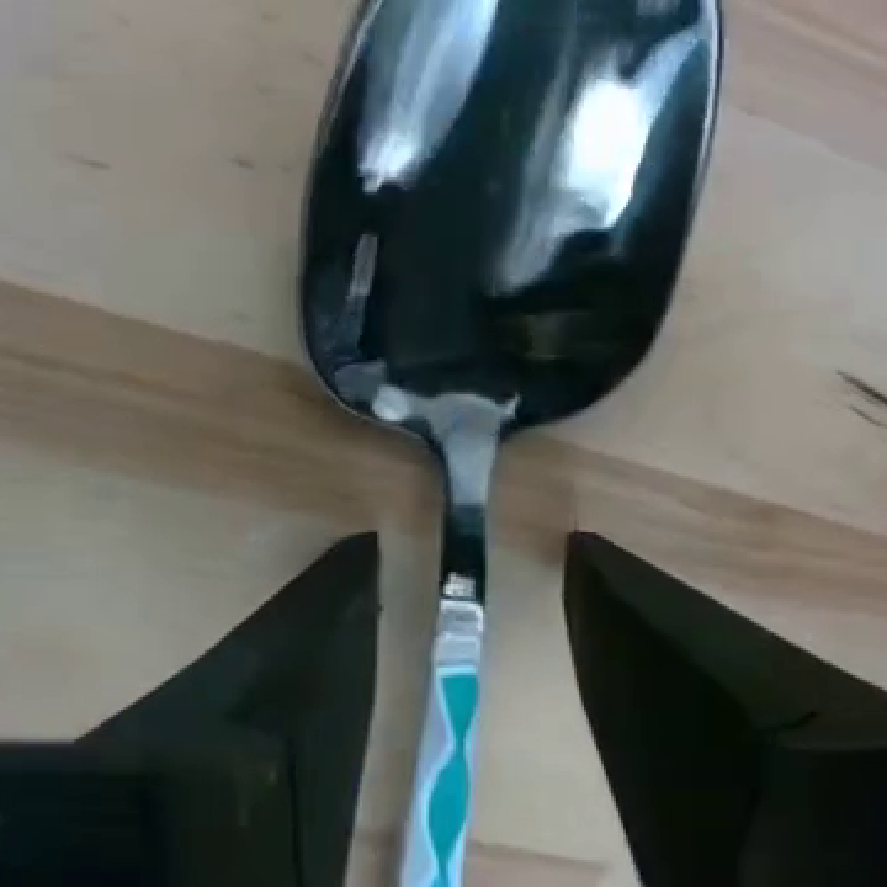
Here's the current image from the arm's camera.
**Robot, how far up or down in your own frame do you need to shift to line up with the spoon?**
up: 0.058 m

